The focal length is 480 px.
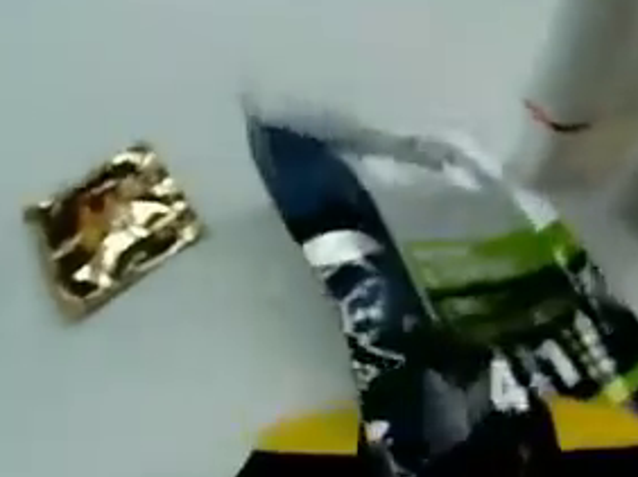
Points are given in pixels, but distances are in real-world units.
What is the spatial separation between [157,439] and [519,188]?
0.15 m

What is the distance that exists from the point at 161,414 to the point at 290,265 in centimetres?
6.5

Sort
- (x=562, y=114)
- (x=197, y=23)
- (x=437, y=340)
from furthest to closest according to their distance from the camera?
(x=197, y=23)
(x=562, y=114)
(x=437, y=340)

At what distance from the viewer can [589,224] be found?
169 millimetres

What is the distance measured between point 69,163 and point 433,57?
193 mm

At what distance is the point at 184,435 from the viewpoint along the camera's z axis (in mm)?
127

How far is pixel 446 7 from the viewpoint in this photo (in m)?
0.28

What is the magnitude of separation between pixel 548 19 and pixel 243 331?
0.956ft

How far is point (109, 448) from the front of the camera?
4.89 inches

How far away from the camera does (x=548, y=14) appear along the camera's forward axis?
29.0 centimetres

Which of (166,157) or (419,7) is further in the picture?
(419,7)

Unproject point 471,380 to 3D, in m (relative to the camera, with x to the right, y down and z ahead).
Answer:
(0.040, 0.039, 0.122)

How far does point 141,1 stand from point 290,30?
0.12m

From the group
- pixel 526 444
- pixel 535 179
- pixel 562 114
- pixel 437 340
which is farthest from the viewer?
pixel 535 179

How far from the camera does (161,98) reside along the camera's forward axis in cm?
22.0

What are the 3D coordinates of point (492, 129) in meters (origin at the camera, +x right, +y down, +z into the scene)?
(0.078, -0.049, 0.204)

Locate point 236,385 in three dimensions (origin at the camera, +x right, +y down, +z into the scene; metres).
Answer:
(-0.026, 0.043, 0.137)

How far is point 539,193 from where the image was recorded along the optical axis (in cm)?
17.8

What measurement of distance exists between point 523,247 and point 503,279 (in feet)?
0.05

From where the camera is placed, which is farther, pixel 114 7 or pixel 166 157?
pixel 114 7

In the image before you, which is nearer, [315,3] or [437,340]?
[437,340]

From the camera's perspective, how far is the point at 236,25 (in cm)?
26.3

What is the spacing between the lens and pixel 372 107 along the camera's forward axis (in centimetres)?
21.4
